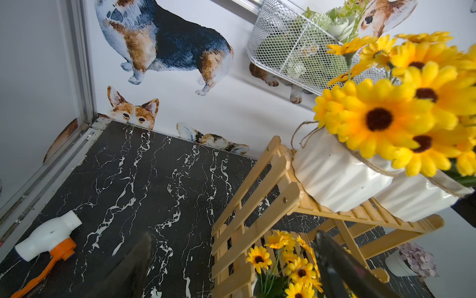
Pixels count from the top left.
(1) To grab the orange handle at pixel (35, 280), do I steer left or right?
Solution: left
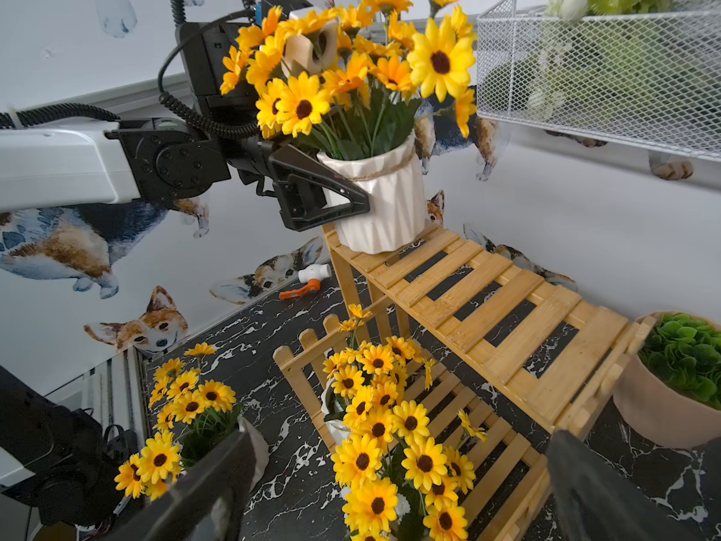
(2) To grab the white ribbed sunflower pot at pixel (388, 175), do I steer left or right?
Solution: left
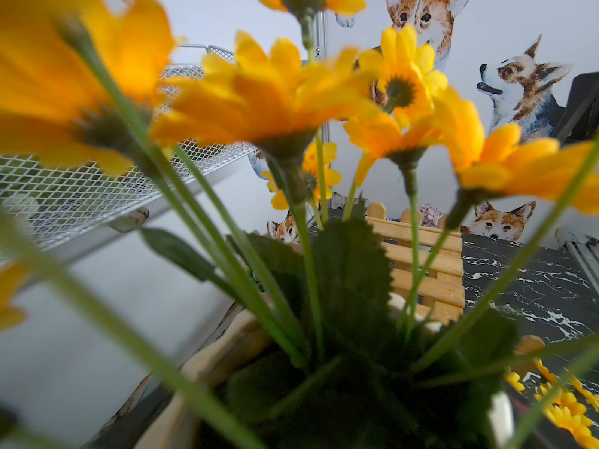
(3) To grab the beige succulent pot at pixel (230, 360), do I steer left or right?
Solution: left
